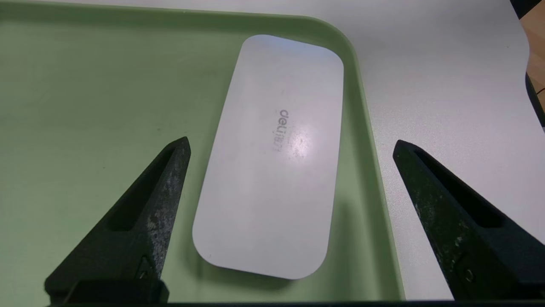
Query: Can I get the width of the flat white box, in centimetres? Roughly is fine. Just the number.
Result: 6
